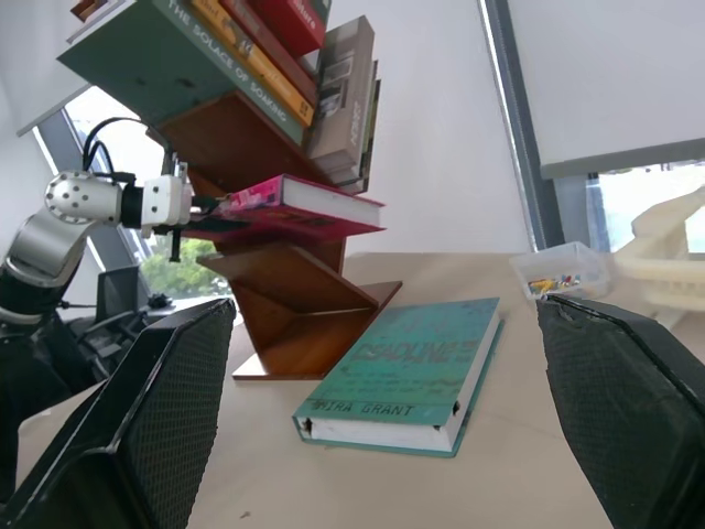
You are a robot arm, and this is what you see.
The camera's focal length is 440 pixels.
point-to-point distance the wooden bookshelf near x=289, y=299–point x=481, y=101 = 22.1 inches
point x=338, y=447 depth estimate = 16.3 inches
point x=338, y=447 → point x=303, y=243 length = 10.2 inches
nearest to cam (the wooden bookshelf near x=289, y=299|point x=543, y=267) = Point x=543, y=267
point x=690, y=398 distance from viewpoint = 2.4 inches
